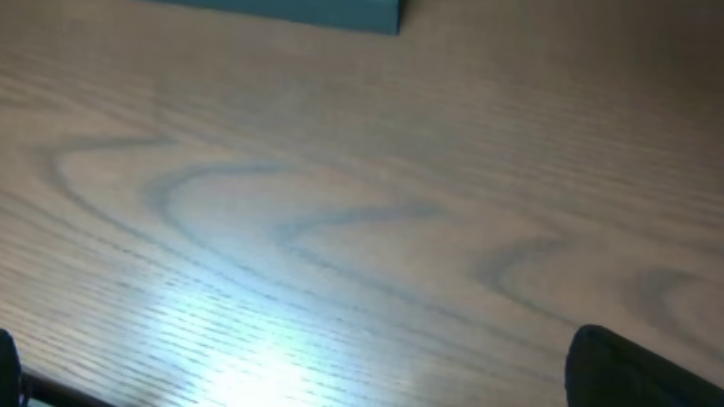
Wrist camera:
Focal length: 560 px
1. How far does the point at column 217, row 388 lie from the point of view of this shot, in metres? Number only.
0.400
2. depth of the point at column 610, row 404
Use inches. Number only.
3.6
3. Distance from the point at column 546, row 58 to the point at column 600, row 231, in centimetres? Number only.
11.7
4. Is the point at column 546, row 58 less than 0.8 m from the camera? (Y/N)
Y.
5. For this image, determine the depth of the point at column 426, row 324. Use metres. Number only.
0.392
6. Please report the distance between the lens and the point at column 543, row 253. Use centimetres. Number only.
38.7
